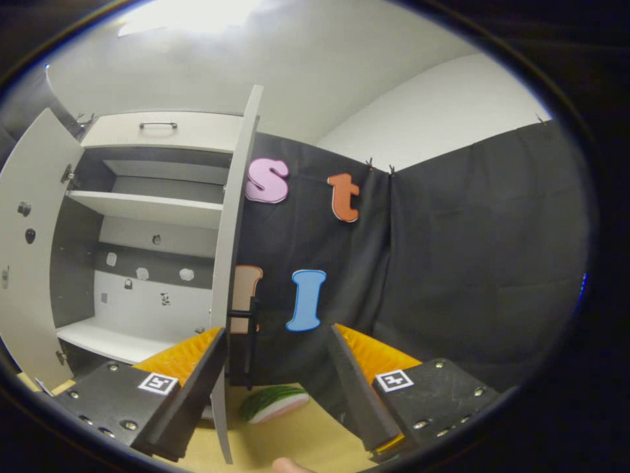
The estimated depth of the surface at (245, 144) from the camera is 206 mm.
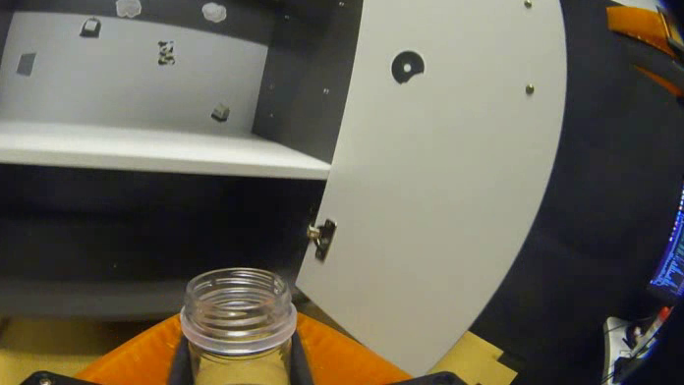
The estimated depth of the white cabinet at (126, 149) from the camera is 247 mm.
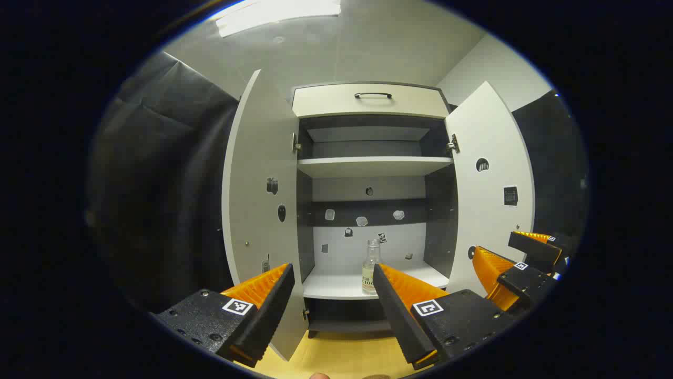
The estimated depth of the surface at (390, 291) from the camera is 92 mm.
